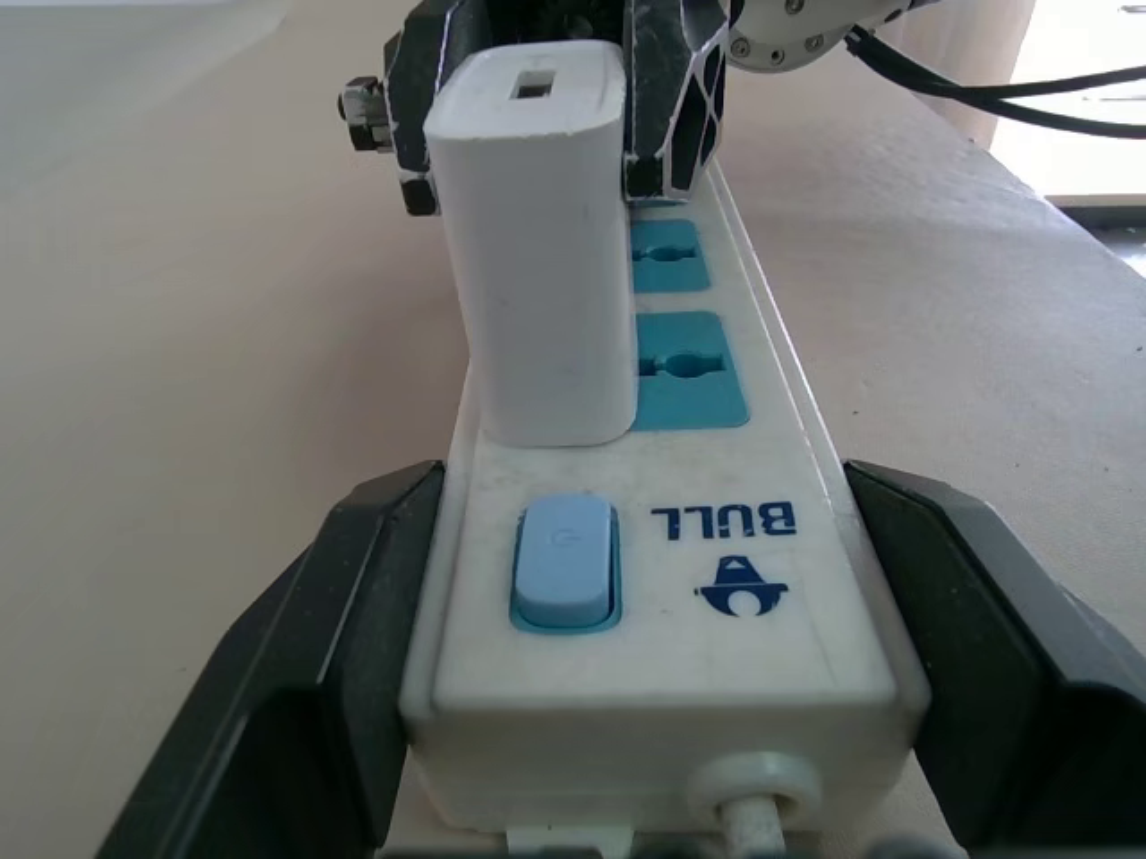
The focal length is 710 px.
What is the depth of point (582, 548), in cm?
8.2
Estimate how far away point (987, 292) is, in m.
0.205
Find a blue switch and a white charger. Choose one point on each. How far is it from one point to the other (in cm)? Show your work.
Blue switch: at (564, 566), depth ≈ 8.0 cm
White charger: at (536, 249), depth ≈ 8.4 cm
Offset in the image plane ≈ 3.7 cm
Depth offset = 8.4 - 8.0 = 0.4 cm
Distance = √(offset in the image plane² + depth offset²) = √(3.7² + 0.4²) = 3.7 cm
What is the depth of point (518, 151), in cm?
7.7
